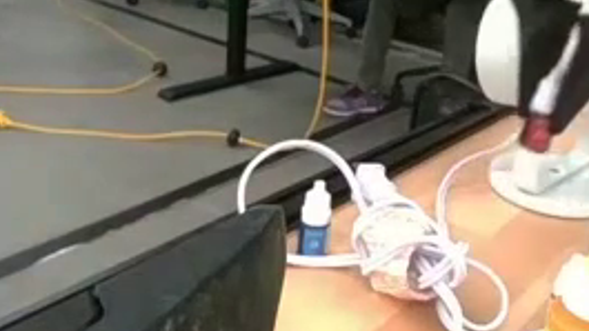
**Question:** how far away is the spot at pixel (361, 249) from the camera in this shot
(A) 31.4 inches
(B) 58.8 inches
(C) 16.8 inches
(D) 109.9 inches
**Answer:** C

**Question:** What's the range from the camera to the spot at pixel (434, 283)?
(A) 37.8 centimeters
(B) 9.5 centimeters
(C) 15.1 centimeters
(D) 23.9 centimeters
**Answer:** A

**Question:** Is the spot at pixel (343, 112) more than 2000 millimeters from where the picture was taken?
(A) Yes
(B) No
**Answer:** A

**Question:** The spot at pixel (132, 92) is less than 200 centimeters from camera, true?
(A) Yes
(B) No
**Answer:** B

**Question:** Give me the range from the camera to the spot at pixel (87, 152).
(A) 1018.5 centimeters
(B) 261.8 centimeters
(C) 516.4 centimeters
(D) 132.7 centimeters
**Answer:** B

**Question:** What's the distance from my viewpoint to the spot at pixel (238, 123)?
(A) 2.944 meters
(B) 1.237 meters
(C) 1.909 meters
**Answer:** A

